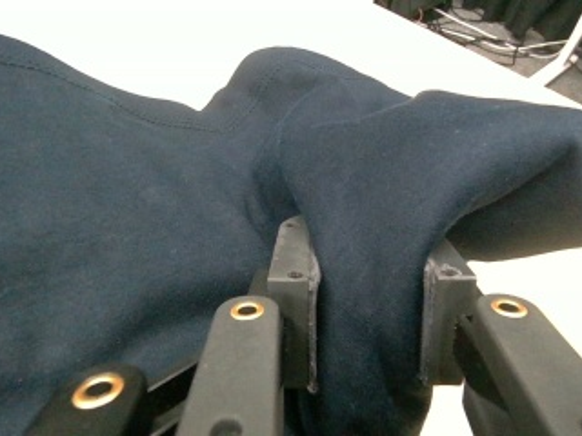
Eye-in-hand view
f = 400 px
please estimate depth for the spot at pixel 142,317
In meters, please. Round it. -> 0.09 m
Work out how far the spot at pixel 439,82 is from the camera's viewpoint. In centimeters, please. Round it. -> 39 cm
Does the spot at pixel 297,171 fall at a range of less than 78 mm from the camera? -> No
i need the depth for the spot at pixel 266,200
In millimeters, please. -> 127 mm
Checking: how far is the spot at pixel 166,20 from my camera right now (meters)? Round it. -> 0.43 m
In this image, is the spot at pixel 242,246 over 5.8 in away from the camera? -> No
